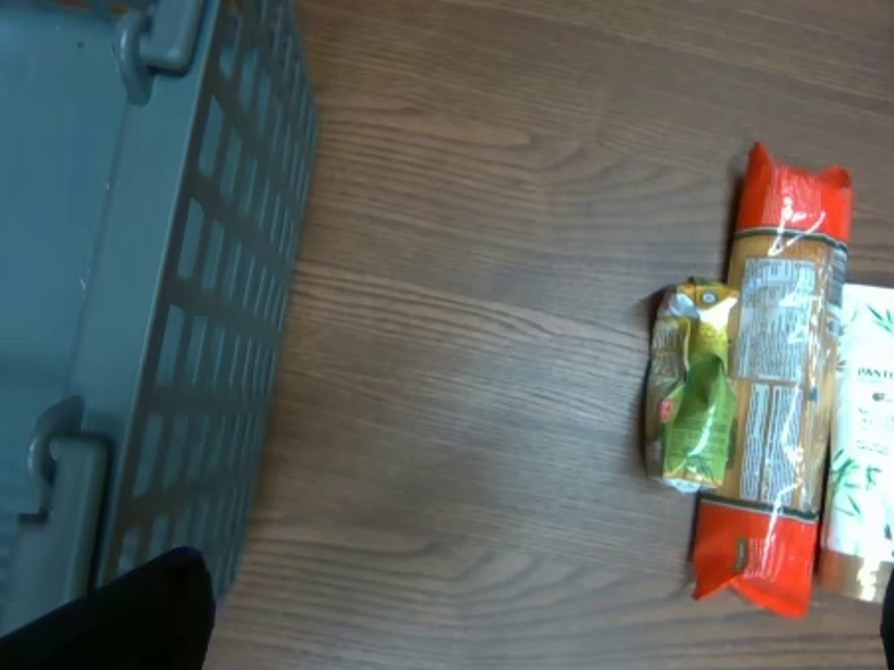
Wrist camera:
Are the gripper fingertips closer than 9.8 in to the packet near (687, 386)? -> no
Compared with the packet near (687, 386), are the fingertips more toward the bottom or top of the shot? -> bottom
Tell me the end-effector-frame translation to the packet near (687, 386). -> right 3.6 in, down 4.7 in, forward 10.9 in
